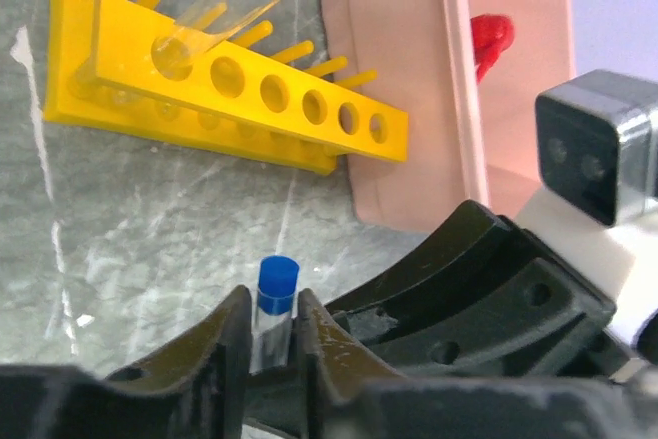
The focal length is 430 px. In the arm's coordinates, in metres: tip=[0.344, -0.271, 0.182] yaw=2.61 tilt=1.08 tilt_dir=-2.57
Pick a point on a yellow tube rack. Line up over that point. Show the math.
Yellow tube rack: pixel (249, 95)
Spot straight below the gripper: (109, 271)
Offset right in the image: about 0.043 m
Offset up in the image: about 0.101 m
Image right, in the arm's axes = (cos(yaw), sin(yaw)) = (cos(2.61), sin(2.61)) = (-0.862, 0.507)
Image up, in the arm's axes = (-sin(yaw), cos(yaw)) = (-0.507, -0.862)
Move = offset right * image right + offset up * image up = 0.043 * (-0.862, 0.507) + 0.101 * (-0.507, -0.862) = (-0.088, -0.065) m
New position = tip + move = (0.344, -0.271) + (-0.088, -0.065) = (0.256, -0.336) m
Length of the move = sqrt((-0.088)^2 + (-0.065)^2) = 0.109 m
Lined up before the move (within 0.02 m)? 0.109 >= 0.02, so no
